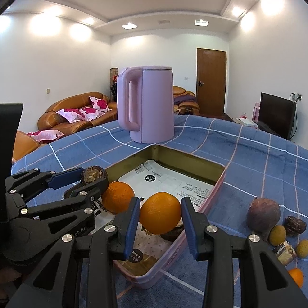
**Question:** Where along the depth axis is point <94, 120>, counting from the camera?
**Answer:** About 226.2 cm

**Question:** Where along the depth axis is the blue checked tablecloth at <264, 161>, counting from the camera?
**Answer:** About 27.6 cm

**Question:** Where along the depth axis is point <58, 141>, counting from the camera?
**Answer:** About 36.8 cm

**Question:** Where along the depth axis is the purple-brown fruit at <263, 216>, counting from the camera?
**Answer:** About 12.7 cm

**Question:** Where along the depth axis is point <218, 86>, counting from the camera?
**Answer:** About 357.6 cm

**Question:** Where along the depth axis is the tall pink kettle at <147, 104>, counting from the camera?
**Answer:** About 35.7 cm

